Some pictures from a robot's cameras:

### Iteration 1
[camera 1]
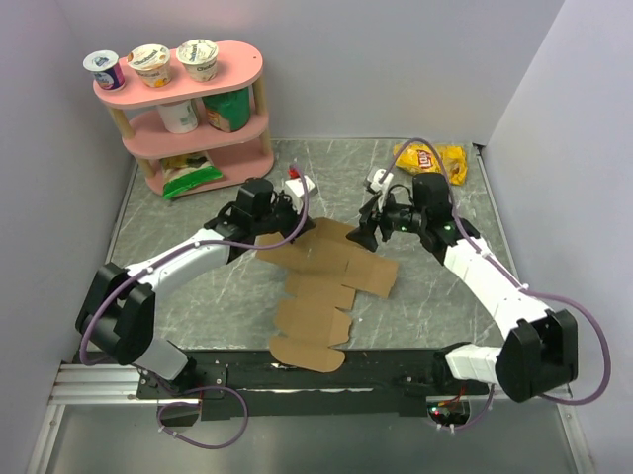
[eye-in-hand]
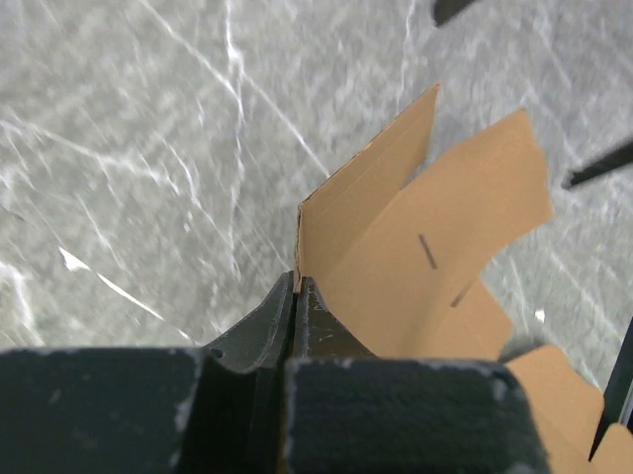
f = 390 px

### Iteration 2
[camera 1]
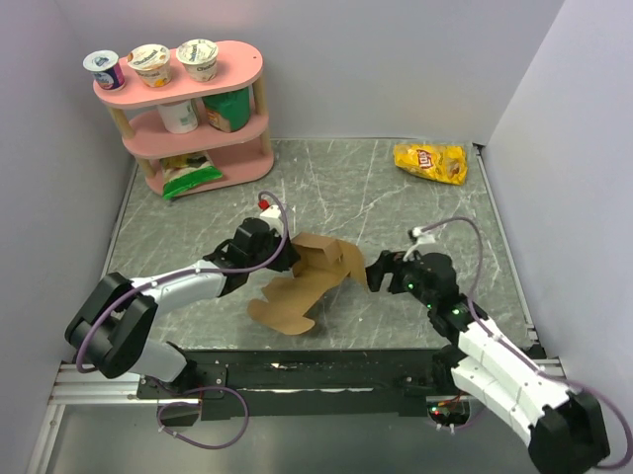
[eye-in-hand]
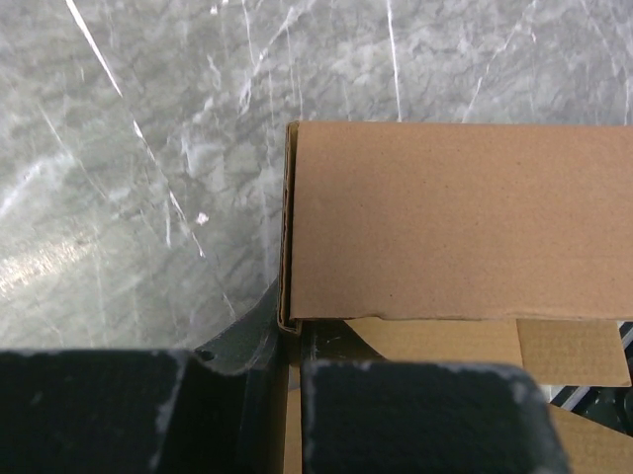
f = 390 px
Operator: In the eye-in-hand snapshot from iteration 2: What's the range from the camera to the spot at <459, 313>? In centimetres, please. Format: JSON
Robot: {"answer_cm": 8.5}
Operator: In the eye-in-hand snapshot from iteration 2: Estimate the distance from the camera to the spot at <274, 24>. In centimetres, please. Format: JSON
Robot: {"answer_cm": 23.7}
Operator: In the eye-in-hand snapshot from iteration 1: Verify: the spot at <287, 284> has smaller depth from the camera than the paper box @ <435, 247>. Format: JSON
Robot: {"answer": true}
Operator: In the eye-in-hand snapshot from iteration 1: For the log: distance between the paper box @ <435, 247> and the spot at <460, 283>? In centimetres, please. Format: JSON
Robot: {"answer_cm": 3.7}
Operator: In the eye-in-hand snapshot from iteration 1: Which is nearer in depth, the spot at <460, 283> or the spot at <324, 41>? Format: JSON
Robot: {"answer": "spot at <460, 283>"}
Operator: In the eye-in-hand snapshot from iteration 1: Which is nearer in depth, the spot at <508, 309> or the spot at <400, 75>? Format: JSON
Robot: {"answer": "spot at <508, 309>"}
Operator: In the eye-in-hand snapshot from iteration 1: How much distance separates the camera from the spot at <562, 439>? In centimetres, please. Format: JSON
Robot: {"answer_cm": 28.7}
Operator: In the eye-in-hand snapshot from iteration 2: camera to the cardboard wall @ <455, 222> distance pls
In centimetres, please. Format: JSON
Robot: {"answer_cm": 9.4}
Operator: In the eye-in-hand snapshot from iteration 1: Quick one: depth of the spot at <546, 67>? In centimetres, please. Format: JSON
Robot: {"answer_cm": 39.7}
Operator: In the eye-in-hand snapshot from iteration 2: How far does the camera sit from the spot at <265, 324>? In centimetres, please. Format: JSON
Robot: {"answer_cm": 9.5}
